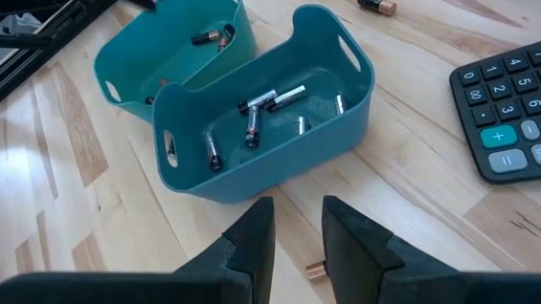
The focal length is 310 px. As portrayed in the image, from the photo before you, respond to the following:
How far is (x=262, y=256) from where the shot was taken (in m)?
0.070

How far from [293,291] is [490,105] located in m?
0.229

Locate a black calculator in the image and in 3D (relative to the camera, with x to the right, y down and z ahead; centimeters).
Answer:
[521,102], at (20.1, -3.9, 25.1)

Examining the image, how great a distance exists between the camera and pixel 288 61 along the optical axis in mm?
352

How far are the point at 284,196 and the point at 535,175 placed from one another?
199mm

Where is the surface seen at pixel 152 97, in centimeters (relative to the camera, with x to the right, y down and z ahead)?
(-17.0, -7.8, 44.8)

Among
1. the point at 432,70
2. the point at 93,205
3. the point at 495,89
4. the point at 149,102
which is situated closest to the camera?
the point at 495,89

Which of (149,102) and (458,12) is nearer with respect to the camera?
(458,12)

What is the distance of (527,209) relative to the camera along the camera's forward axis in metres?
0.233

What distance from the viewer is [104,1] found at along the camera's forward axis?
2.183 feet

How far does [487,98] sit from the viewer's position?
265mm

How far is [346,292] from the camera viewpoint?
8.2 centimetres

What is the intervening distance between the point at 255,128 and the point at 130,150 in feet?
0.646

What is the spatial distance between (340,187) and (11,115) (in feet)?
2.233

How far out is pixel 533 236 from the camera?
0.224 metres

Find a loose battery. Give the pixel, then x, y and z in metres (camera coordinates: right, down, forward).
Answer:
[317,270], at (0.039, 0.099, 0.258)

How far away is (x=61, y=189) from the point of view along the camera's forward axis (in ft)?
1.464

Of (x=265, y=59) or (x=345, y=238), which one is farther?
(x=265, y=59)

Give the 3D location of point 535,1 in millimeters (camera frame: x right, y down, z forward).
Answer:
(257, -146, 308)
